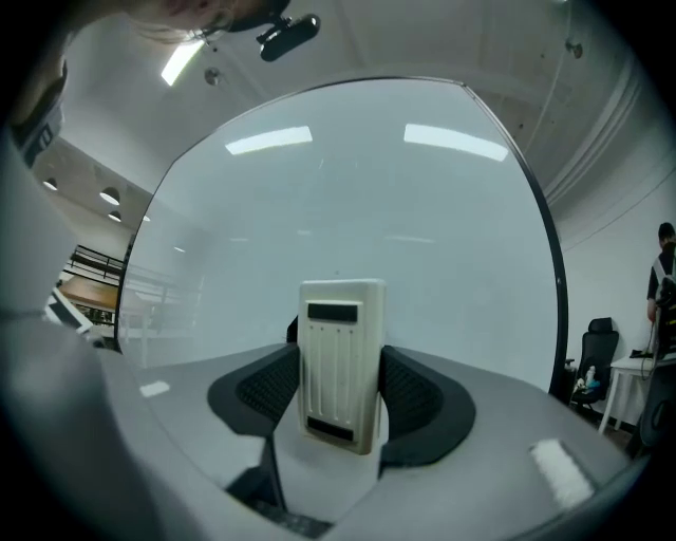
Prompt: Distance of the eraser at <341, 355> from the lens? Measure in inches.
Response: 3.1

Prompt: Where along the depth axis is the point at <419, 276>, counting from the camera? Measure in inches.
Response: 4.9

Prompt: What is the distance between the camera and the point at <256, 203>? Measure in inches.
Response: 7.6

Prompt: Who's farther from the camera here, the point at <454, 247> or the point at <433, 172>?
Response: point at <433, 172>

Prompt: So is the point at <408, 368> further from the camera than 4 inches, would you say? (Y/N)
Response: N

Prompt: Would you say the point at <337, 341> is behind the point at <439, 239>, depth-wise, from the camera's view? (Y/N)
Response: N

